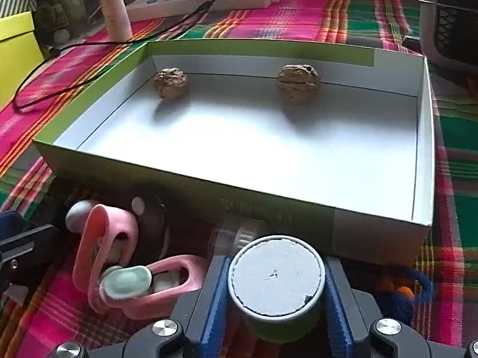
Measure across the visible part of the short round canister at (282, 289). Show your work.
Physical size: about 3.2 cm
Endpoints: (228, 281), (321, 295)
Size in pixels = sqrt((321 - 228)^2 + (295 - 281)^2) = 94 px
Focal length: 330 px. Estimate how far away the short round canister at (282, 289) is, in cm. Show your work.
Depth = focal length * physical size / size in pixels = 330 * 3.2 / 94 = 11.2 cm
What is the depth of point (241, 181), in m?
0.182
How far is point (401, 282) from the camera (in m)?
0.126
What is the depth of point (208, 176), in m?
0.188
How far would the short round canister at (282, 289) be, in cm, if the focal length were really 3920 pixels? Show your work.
Depth = focal length * physical size / size in pixels = 3920 * 3.2 / 94 = 133.4 cm
